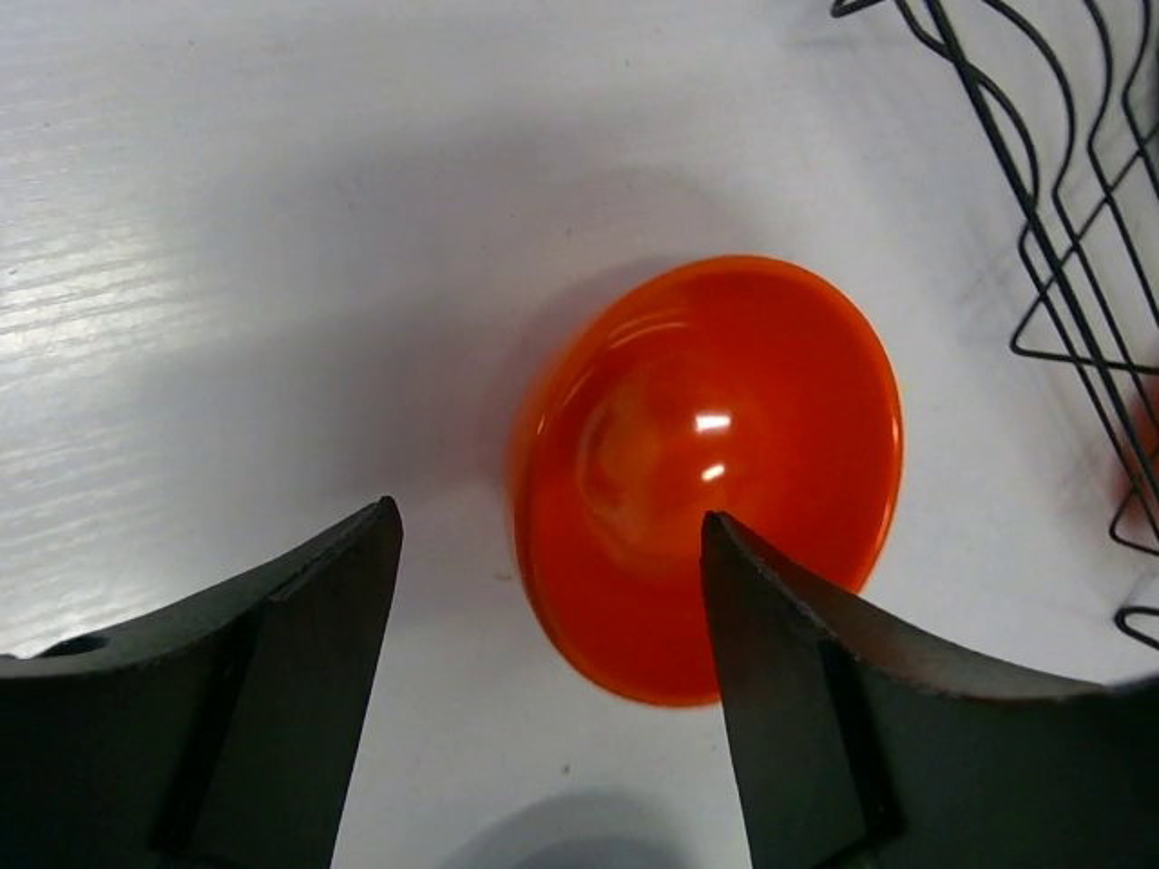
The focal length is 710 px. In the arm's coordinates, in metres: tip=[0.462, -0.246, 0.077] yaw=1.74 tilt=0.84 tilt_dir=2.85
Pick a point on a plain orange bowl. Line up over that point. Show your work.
Plain orange bowl: at (725, 408)
Going straight down, the gripper lands at: (534, 514)
Error right in the image ≈ 0.069 m
Error up in the image ≈ 0.019 m
Image right, in the arm's axes = (cos(yaw), sin(yaw)) = (cos(1.74), sin(1.74)) = (-0.168, 0.986)
Image up, in the arm's axes = (-sin(yaw), cos(yaw)) = (-0.986, -0.168)
Move = error right × image right + error up × image up = 0.069 × (-0.168, 0.986) + 0.019 × (-0.986, -0.168) = (-0.030, 0.065) m
Goal = tip + move = (0.462, -0.246) + (-0.030, 0.065) = (0.432, -0.181) m
Length of the move = √((-0.030)² + 0.065²) = 0.072 m
Lined up before moving (within 0.02 m)? 0.072 ≥ 0.02, so no
